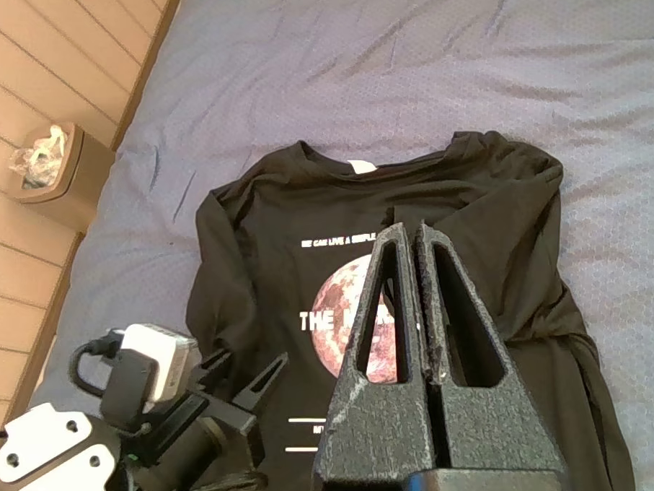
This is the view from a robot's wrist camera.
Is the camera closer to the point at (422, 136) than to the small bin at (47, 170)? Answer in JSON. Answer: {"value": true}
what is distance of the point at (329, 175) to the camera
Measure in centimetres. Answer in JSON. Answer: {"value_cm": 54.1}
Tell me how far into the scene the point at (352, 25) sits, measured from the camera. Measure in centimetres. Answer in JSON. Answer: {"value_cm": 65.4}
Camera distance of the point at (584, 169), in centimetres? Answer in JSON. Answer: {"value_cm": 45.7}
